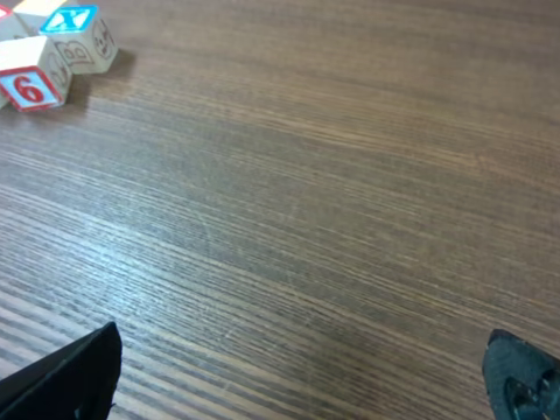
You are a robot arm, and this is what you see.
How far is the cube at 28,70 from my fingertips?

22.5 centimetres

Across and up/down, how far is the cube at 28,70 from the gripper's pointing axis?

left by 15.7 centimetres, up by 5.4 centimetres

